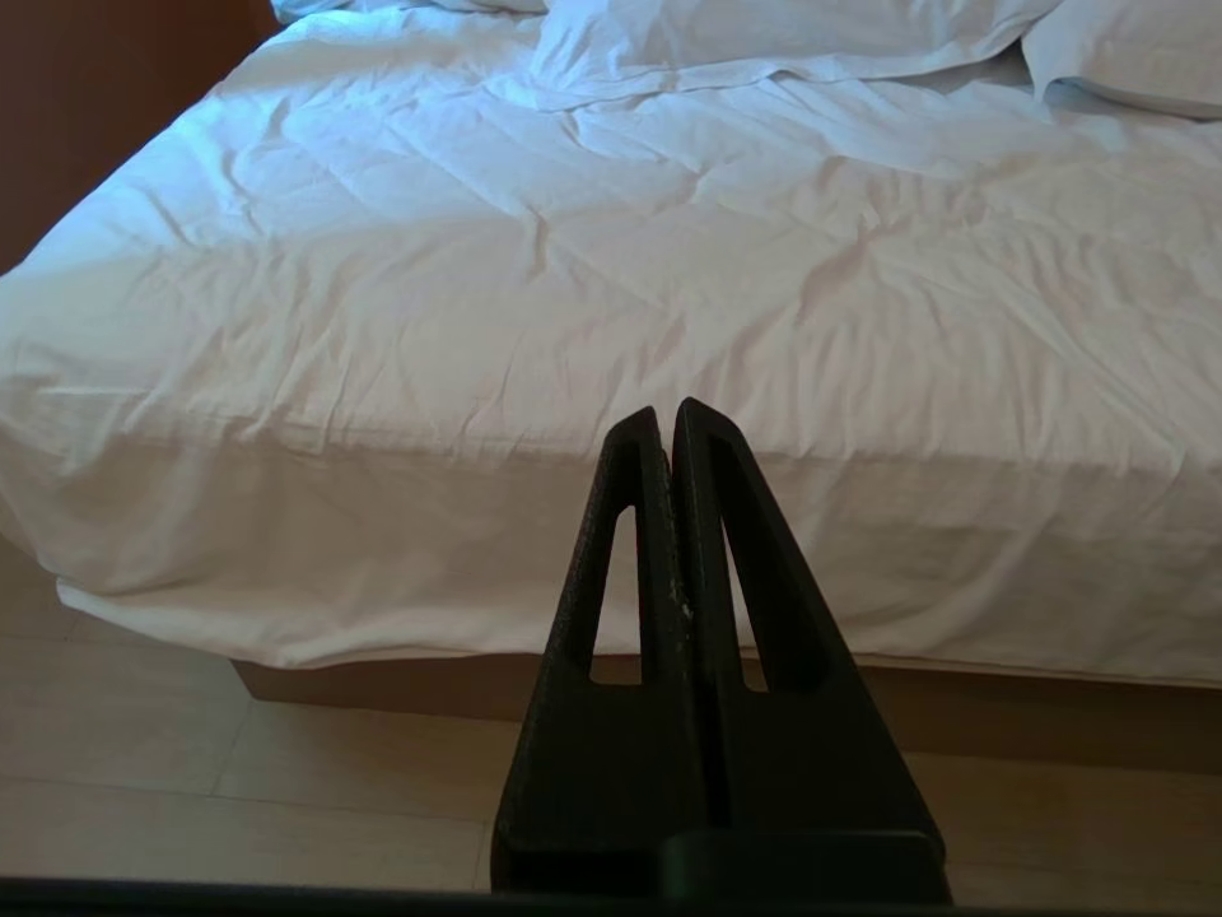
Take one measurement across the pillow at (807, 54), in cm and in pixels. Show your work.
Real size ≈ 60.3 cm
Opposite edges: (535, 54), (996, 54)
Size in pixels = 996 - 535 = 461 px
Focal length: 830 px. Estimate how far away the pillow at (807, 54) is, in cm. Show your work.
Distance = focal length * real size / size in pixels = 830 * 60.3 / 461 = 108.6 cm
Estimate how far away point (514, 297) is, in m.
0.736
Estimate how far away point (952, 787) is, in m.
0.985
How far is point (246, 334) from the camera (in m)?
0.713
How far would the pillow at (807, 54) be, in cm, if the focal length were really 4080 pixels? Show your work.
Distance = focal length * real size / size in pixels = 4080 * 60.3 / 461 = 533.7 cm
